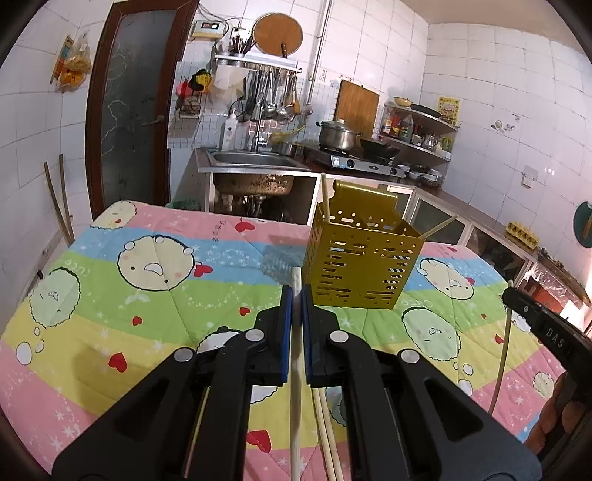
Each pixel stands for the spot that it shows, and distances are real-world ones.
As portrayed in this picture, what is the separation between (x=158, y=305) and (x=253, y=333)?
244 millimetres

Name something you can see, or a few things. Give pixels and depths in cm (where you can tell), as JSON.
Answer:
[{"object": "yellow perforated metal holder", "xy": [361, 266], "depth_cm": 29.6}, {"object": "pale wooden chopstick", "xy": [295, 389]}, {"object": "cartoon quilt", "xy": [148, 296], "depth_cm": 25.4}]

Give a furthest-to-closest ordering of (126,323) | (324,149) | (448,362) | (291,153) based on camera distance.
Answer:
1. (291,153)
2. (324,149)
3. (448,362)
4. (126,323)

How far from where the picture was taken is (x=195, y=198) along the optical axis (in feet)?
4.848

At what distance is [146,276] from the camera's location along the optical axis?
0.283m

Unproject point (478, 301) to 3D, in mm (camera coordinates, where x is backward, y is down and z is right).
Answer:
(-359, 142, 391)

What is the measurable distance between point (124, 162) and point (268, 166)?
102.5 cm

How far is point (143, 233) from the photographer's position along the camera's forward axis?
36.9 centimetres

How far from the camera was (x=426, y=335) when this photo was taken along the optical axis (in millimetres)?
282

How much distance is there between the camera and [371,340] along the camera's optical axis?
0.889ft

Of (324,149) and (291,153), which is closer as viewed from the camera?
(324,149)

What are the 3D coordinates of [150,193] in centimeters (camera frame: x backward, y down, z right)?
(-133.7, -29.3, -100.9)

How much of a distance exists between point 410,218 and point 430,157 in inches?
33.17

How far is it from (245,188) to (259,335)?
110.2 cm

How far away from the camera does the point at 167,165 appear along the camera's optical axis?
1298 mm

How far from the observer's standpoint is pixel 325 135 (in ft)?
4.422

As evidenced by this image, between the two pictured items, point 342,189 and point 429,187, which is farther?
point 429,187

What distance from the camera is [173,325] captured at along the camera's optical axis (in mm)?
232
